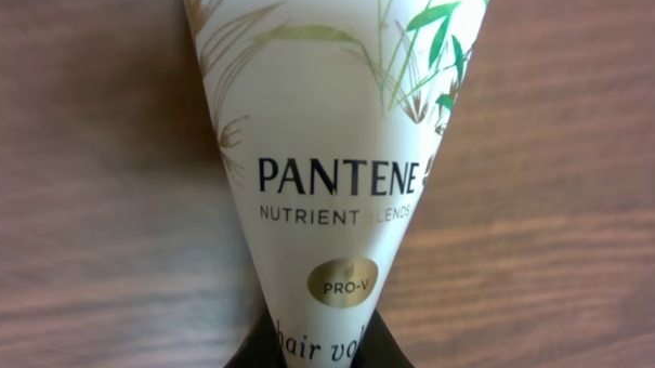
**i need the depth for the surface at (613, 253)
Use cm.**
About 17.1 centimetres.

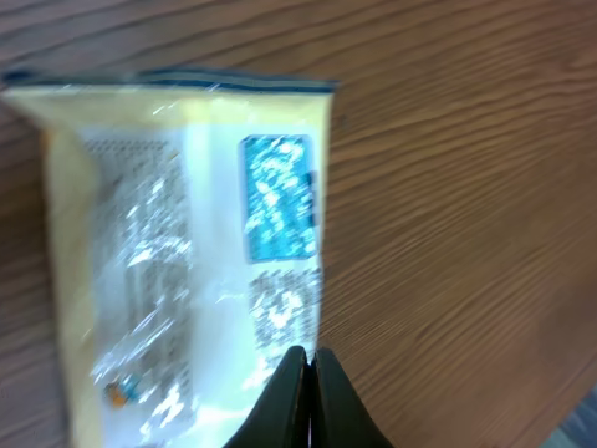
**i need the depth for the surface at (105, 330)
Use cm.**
About 19.1 centimetres.

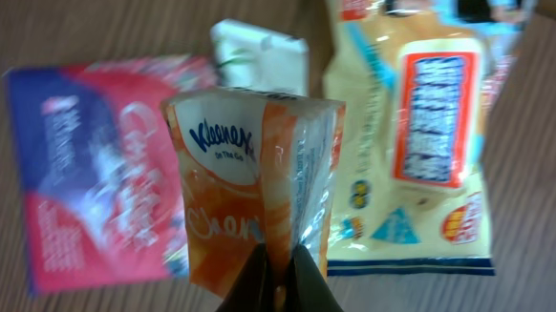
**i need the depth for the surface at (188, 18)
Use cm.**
About 22.0 centimetres.

